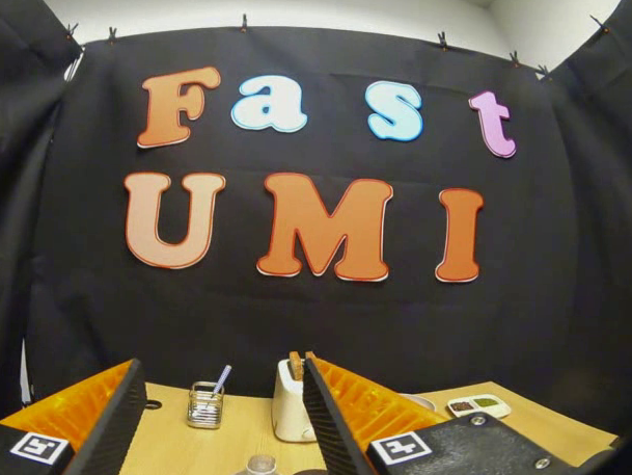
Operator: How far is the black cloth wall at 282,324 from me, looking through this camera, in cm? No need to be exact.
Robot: 84 cm.
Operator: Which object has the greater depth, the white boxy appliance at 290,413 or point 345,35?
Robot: Point 345,35.
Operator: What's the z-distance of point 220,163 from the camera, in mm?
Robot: 897 mm.
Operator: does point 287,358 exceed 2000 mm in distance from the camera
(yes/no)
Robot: No.
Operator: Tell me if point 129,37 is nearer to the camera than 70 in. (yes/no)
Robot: Yes.
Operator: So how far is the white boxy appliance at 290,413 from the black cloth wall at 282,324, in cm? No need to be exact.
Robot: 31 cm.
